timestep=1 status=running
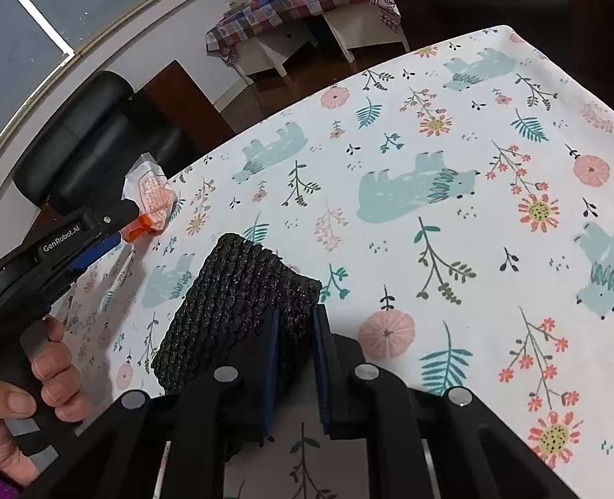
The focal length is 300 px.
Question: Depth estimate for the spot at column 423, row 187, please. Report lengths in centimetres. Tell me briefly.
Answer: Roughly 14.2 centimeters from the viewpoint.

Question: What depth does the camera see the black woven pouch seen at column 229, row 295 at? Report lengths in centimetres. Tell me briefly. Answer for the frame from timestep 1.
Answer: Its depth is about 14.0 centimeters.

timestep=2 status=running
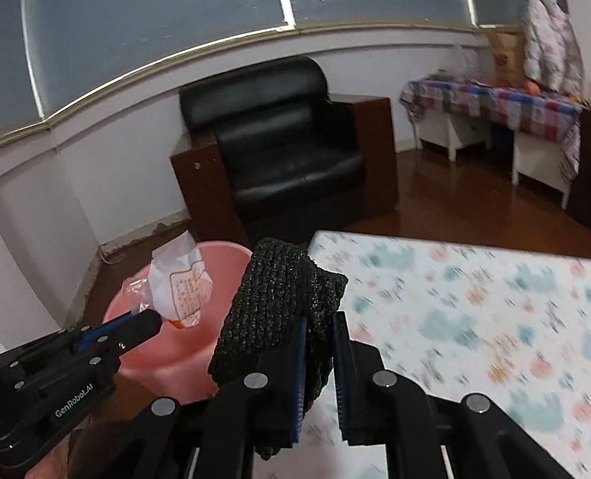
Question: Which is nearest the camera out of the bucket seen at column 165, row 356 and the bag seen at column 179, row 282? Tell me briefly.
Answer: Pretty sure it's the bag.

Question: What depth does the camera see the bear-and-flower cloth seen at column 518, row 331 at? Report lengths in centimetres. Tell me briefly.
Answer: I'd say 22.1 centimeters.

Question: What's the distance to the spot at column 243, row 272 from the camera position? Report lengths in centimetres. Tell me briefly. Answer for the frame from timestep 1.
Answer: About 14.5 centimeters.

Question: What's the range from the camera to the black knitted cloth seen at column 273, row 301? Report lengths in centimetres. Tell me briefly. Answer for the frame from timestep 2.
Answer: About 12.6 centimeters from the camera.

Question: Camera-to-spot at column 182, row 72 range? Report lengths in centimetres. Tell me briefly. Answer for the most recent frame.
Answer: It's roughly 139.8 centimeters from the lens.

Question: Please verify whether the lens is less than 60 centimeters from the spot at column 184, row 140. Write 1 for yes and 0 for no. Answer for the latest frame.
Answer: 0

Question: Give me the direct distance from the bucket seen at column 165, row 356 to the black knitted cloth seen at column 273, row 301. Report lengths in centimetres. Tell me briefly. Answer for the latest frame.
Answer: Looks like 37.9 centimeters.

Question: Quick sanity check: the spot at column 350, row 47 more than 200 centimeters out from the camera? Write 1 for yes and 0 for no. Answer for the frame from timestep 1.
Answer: 0

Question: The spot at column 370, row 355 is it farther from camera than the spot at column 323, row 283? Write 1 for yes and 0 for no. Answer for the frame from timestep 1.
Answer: 0

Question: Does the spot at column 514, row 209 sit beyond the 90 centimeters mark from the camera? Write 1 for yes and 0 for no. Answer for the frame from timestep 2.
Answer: 1

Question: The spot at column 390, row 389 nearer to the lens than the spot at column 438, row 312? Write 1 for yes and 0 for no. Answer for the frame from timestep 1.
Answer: 1

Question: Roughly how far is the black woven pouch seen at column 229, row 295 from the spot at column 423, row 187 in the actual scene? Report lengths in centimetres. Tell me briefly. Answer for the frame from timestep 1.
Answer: Approximately 10.9 centimeters.

